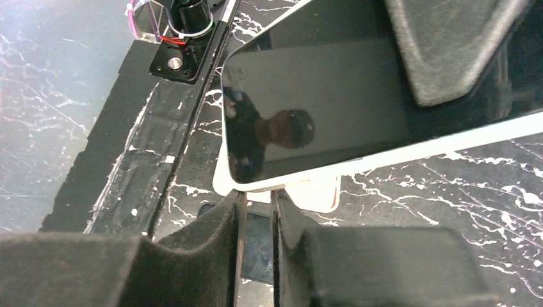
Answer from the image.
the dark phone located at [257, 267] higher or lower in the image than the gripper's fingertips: lower
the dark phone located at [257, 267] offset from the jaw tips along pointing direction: 2.0 centimetres
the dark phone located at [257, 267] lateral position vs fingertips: 0.8 centimetres to the left
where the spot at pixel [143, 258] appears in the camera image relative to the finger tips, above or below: below
